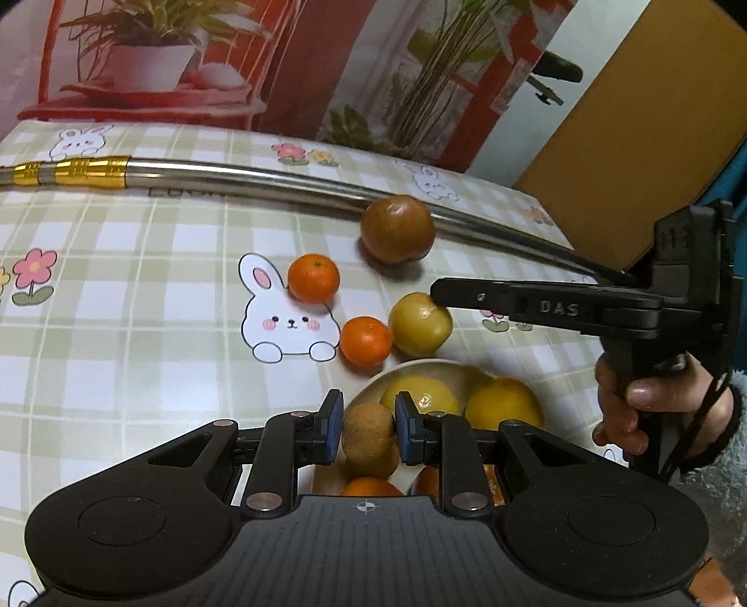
Prompt: If I flick the long metal rod at 234,180 sideways toward whichever left-or-right border of the image is closest, does it go left or right?
Response: Left

Prompt: In a horizontally flipped copy of this photo, is the long metal rod at 234,180 to the left or right of the small tangerine at 365,341?
Response: Right

